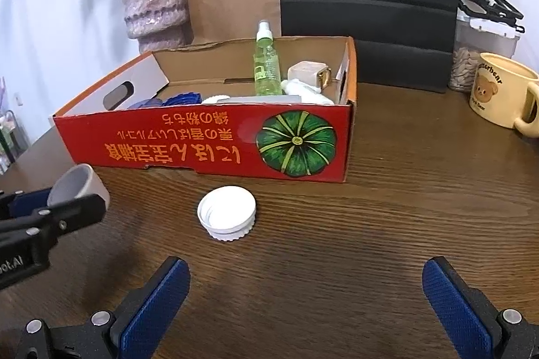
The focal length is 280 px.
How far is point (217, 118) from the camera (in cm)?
19.2
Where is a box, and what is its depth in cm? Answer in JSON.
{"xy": [302, 143], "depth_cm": 19.9}
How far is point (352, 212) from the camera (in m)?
0.198
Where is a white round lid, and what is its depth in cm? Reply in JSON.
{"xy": [226, 210], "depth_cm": 18.1}
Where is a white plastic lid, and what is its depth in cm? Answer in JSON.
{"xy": [264, 27], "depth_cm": 34.2}
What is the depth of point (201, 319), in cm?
13.6
